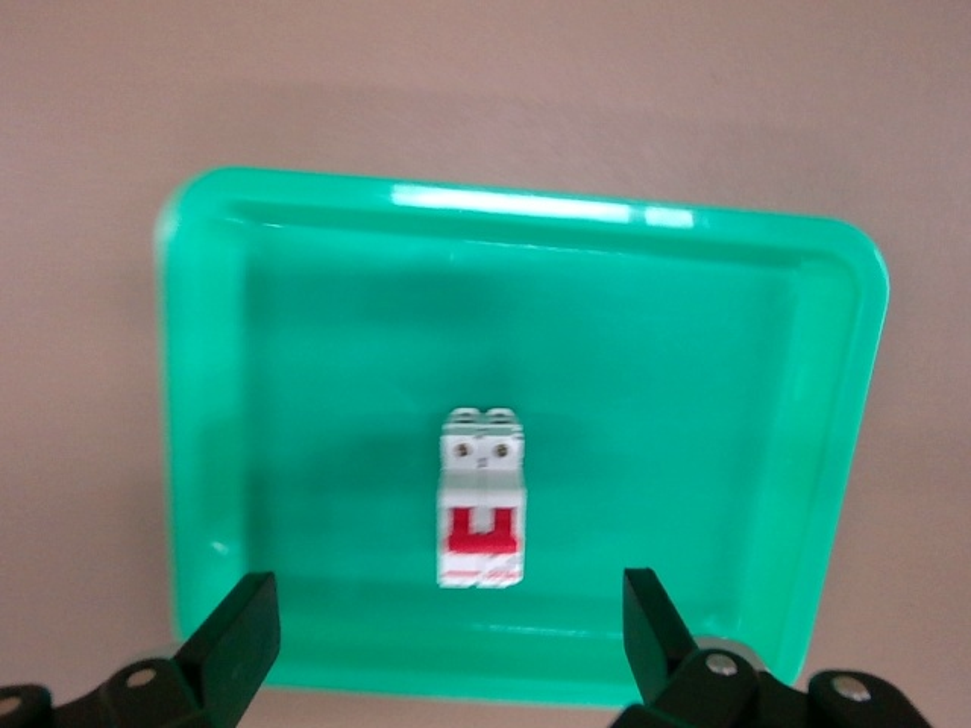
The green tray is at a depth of 302 mm.
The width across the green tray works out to 333 mm.
